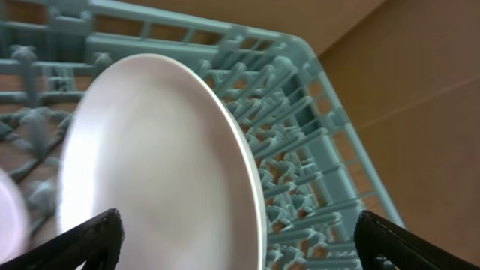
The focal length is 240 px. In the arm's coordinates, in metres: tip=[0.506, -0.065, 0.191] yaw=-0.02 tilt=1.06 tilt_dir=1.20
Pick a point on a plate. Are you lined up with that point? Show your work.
Plate: at (158, 172)
Going straight down, the gripper lands at: (173, 241)
Offset right in the image: about -0.018 m
Offset up in the image: about 0.040 m
Image right, in the arm's axes = (cos(yaw), sin(yaw)) = (cos(-0.02), sin(-0.02)) = (1.000, -0.020)
Image up, in the arm's axes = (-sin(yaw), cos(yaw)) = (0.020, 1.000)
Move = offset right * image right + offset up * image up = -0.018 * (1.000, -0.020) + 0.040 * (0.020, 1.000) = (-0.017, 0.040) m
New position = tip + move = (0.506, -0.065) + (-0.017, 0.040) = (0.489, -0.025) m
Distance to move = sqrt((-0.017)^2 + 0.040^2) = 0.043 m
Lined up (within 0.02 m)? 0.043 >= 0.02, so no
